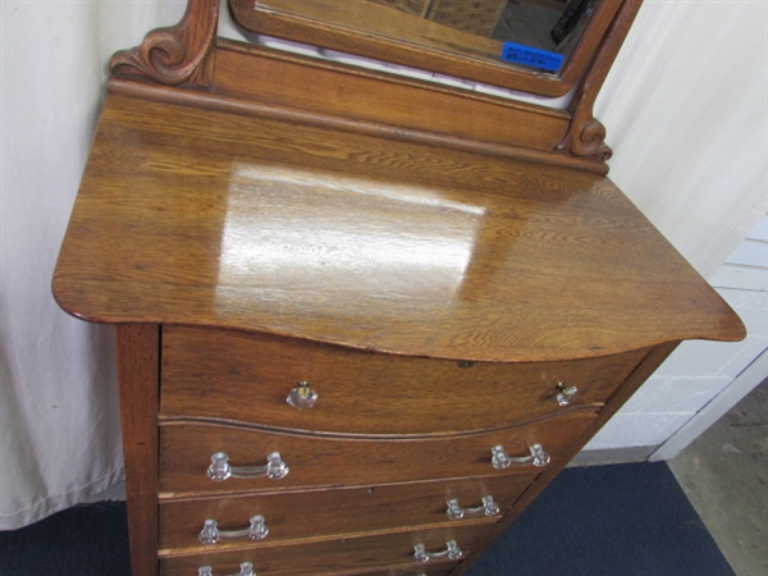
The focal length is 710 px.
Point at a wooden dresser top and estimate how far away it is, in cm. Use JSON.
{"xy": [366, 242], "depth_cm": 90.7}
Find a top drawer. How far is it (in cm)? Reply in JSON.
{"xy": [364, 384], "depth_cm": 91.0}
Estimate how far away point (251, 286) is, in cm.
79.5
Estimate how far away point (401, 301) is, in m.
0.847
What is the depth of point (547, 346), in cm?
86.5
